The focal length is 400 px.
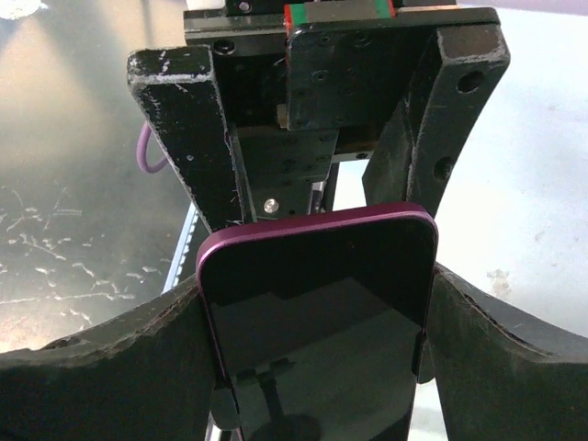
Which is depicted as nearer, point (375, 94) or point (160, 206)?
point (375, 94)

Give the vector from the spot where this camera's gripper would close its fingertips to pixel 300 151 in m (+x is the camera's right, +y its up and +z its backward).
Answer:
(-0.008, 0.046, -0.012)

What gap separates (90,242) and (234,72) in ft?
1.086

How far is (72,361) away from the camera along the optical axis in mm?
62

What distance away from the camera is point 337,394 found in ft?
0.441

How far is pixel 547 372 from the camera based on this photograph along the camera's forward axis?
2.33 inches

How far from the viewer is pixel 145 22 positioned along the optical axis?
0.539 m

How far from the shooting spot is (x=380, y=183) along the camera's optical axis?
160mm

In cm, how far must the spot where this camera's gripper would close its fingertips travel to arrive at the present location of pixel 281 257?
4.4

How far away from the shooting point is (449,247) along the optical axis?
1.222 ft

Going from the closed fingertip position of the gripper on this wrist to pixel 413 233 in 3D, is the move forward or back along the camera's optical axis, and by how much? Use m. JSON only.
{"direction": "back", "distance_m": 0.038}

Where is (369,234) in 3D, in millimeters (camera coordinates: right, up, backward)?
(21, -4, -109)

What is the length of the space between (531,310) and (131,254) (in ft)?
1.232

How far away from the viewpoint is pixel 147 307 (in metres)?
0.102

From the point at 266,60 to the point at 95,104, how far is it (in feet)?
1.406

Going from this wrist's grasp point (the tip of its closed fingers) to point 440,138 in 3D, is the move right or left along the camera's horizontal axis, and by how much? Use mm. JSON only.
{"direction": "right", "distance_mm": 35}

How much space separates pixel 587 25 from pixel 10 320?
2.441ft

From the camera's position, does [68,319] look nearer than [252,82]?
No

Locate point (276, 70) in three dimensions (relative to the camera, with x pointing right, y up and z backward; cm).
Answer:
(-0.6, 4.9, -13.0)

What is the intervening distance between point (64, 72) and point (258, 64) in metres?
0.483

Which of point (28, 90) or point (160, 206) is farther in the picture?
point (28, 90)

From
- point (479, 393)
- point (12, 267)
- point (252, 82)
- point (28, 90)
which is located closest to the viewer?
point (479, 393)

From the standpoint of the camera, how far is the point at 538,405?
62 mm

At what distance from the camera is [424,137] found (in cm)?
12.1

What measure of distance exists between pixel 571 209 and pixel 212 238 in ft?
1.346

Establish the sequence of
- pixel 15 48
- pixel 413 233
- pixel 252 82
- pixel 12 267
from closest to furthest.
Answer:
pixel 413 233 → pixel 252 82 → pixel 12 267 → pixel 15 48

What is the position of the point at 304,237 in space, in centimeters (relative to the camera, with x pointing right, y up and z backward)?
(0.3, -0.5, -10.6)
